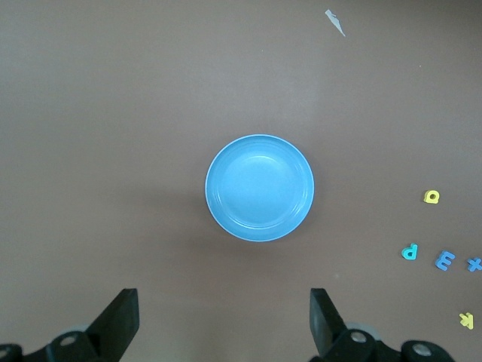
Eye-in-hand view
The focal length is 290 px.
**4.1 inches wide hole, the blue plate pass or not
1. Yes
2. No**
2. No

**How far off is the blue plate from whoever took this picture?
1. 21.5 inches
2. 39.9 inches**
1. 21.5 inches

